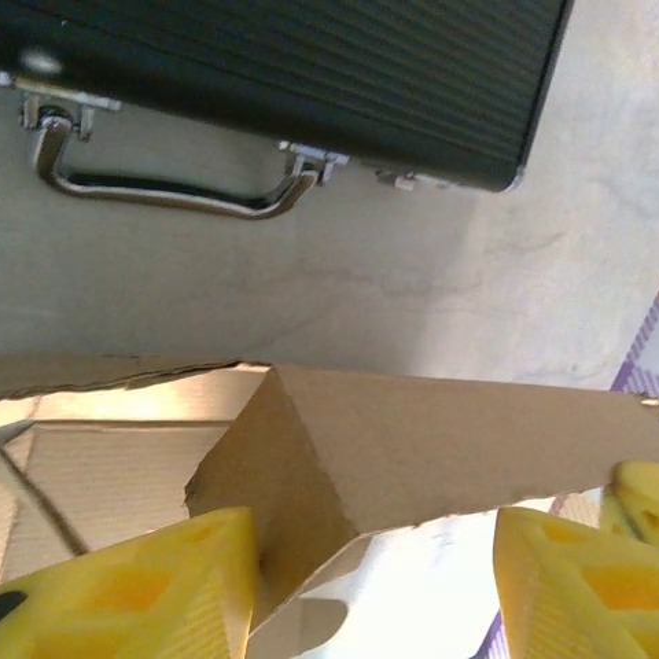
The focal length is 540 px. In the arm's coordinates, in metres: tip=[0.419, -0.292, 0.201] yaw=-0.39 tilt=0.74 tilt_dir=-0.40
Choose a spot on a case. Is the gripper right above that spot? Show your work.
Case: pixel (284, 69)
Going straight down, the gripper lands at: (339, 503)
Gap right in the image ≈ 0.060 m (measured parallel to the ground, though from here the point appears left of the landing spot)
Gap up in the image ≈ 0.072 m
Image right, in the arm's axes = (cos(yaw), sin(yaw)) = (cos(-0.39), sin(-0.39)) = (0.925, -0.380)
Image up, in the arm's axes = (-sin(yaw), cos(yaw)) = (0.380, 0.925)
Move = gap right × image right + gap up × image up = 0.060 × (0.925, -0.380) + 0.072 × (0.380, 0.925) = (0.083, 0.044) m
Target = tip + move = (0.419, -0.292) + (0.083, 0.044) = (0.502, -0.248) m
Distance to move = √(0.083² + 0.044²) = 0.094 m
Lined up (within 0.02 m)? 0.094 ≥ 0.02, so no
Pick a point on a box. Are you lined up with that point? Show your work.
Box: pixel (422, 440)
Going straight down, the gripper lands at: (339, 503)
Gap right in the image ≈ 0.029 m
Gap up in the image ≈ -0.004 m
Image right, in the arm's axes = (cos(yaw), sin(yaw)) = (cos(-0.39), sin(-0.39)) = (0.925, -0.380)
Image up, in the arm's axes = (-sin(yaw), cos(yaw)) = (0.380, 0.925)
Move = gap right × image right + gap up × image up = 0.029 × (0.925, -0.380) + (-0.004) × (0.380, 0.925) = (0.025, -0.015) m
Target = tip + move = (0.419, -0.292) + (0.025, -0.015) = (0.444, -0.307) m
Distance to move = √(0.025² + (-0.015)²) = 0.029 m
Lined up (within 0.02 m)? 0.029 ≥ 0.02, so no
